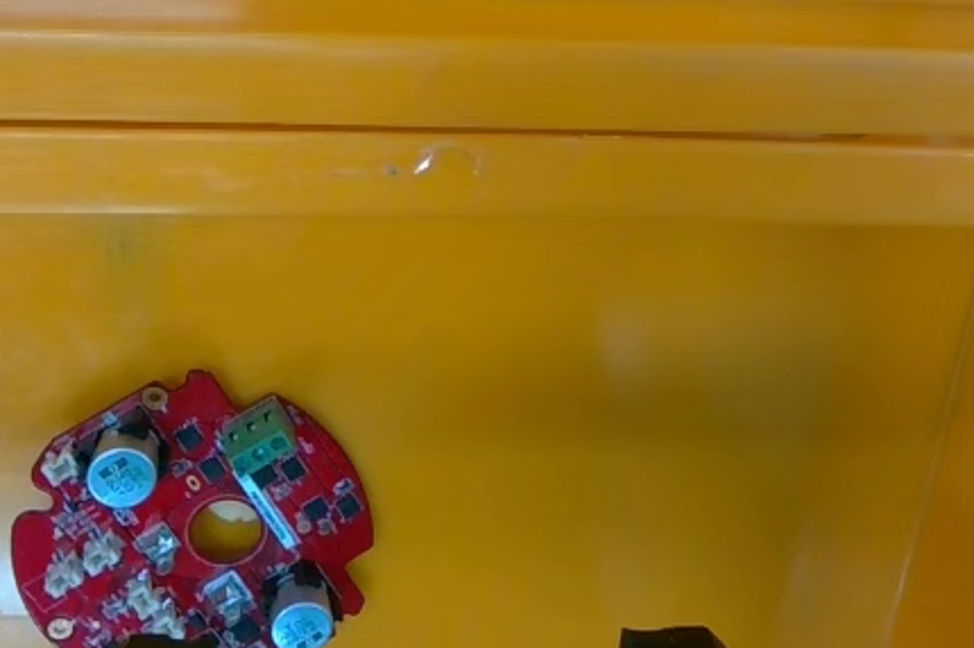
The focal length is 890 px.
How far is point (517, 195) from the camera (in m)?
0.153
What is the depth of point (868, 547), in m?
0.262
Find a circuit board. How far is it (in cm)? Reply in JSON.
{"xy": [132, 504], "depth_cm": 21.0}
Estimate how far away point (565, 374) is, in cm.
23.6
